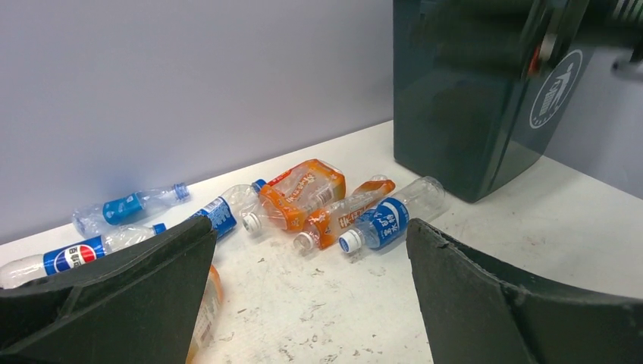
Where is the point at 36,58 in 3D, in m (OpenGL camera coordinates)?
(-0.426, 0.193, -0.489)

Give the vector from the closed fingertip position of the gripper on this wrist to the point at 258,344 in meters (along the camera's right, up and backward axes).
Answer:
(-0.073, -0.187, -0.271)

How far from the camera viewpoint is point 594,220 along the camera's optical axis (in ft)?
1.828

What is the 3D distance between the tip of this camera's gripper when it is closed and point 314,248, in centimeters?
40.5

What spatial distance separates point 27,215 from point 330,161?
591 mm

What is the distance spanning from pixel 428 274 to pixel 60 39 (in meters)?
0.623

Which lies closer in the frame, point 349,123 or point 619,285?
point 619,285

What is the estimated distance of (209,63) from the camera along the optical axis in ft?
1.999

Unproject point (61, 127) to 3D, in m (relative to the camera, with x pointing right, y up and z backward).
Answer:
(-0.437, 0.100, -0.548)

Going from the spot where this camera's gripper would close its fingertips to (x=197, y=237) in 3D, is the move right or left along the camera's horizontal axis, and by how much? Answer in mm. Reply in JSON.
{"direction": "left", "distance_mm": 43}

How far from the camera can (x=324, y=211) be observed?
0.527 metres

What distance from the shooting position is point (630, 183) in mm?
645

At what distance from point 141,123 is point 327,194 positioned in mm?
371

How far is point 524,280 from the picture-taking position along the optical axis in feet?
0.257

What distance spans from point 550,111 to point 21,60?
848 mm

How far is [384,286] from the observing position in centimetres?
48.0

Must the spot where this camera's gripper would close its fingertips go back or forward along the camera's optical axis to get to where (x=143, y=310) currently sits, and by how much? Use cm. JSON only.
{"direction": "back", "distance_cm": 6.0}

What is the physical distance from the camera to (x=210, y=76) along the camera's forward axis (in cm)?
62.2

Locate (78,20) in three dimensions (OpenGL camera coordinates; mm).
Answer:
(-364, 249, -489)

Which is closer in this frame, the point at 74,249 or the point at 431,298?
the point at 431,298

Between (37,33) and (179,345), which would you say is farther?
(37,33)

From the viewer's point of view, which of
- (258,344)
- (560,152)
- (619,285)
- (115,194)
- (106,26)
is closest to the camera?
(258,344)

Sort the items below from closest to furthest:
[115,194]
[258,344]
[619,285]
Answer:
[258,344], [619,285], [115,194]

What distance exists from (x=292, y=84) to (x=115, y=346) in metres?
0.686

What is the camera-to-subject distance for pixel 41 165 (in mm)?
563

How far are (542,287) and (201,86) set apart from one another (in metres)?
0.653

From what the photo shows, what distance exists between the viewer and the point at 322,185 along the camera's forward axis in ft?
1.911
